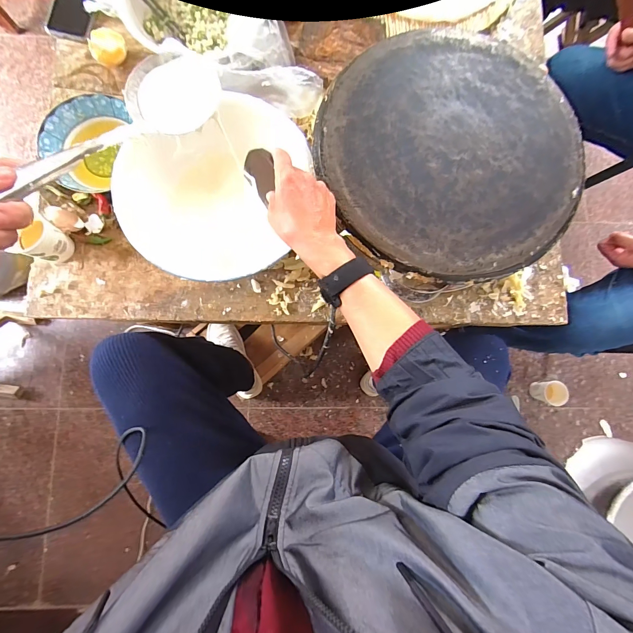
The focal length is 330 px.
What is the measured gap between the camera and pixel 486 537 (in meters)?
0.188

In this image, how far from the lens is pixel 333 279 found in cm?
33.6

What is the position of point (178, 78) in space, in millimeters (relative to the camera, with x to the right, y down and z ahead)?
(-169, -292, 400)

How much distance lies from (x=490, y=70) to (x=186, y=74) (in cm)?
41.6

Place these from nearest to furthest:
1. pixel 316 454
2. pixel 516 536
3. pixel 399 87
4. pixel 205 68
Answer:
pixel 516 536 → pixel 316 454 → pixel 205 68 → pixel 399 87

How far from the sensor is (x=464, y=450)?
0.239 m

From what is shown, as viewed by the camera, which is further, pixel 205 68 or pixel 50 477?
pixel 50 477

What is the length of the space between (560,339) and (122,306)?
803mm

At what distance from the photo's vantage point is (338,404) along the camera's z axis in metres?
0.990

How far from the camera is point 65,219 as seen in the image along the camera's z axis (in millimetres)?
551

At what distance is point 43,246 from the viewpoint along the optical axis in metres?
0.494

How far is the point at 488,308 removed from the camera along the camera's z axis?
0.579m

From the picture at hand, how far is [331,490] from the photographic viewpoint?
0.321 metres

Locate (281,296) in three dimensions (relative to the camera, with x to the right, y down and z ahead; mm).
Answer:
(-60, -35, 563)

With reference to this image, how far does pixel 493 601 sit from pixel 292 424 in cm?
87.5

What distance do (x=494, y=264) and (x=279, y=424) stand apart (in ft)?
2.535

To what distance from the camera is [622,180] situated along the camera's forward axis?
1088mm

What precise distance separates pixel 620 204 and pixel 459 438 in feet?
4.346

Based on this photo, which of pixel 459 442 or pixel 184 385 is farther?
pixel 184 385

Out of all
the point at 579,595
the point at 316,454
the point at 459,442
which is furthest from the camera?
the point at 316,454

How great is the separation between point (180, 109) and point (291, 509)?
18.10 inches

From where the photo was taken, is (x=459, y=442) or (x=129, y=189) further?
(x=129, y=189)

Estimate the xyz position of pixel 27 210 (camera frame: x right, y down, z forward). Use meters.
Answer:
(-0.215, -0.079, 0.242)
